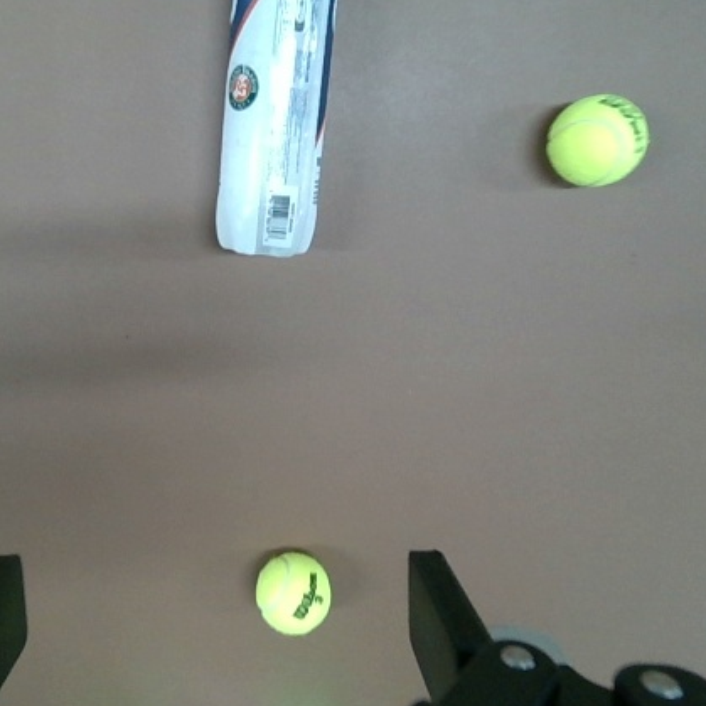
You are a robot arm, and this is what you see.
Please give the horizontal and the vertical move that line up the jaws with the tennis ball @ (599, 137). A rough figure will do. 26 cm to the right and 16 cm up should do it.
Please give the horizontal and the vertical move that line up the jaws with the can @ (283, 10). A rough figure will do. 3 cm to the right and 23 cm up should do it.
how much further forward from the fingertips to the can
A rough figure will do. Approx. 29 cm.
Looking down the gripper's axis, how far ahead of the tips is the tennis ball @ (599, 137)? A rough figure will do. 32 cm from the fingertips.
